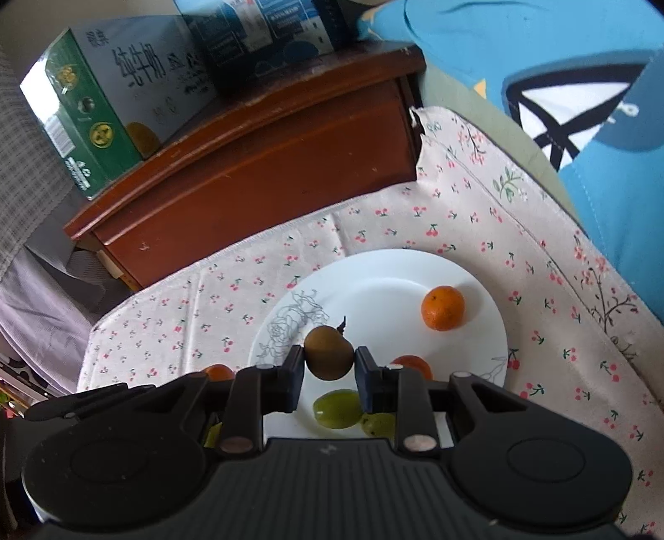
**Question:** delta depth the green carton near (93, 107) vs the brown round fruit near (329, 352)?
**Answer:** Relative to the brown round fruit near (329, 352), the green carton near (93, 107) is further back by 8.8cm.

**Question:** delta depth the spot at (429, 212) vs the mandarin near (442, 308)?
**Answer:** Relative to the mandarin near (442, 308), the spot at (429, 212) is further back by 11.4cm.

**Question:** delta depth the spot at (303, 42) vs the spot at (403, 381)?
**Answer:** Relative to the spot at (403, 381), the spot at (303, 42) is further back by 30.3cm.

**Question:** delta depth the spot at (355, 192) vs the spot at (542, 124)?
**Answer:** Relative to the spot at (542, 124), the spot at (355, 192) is further back by 23.8cm.

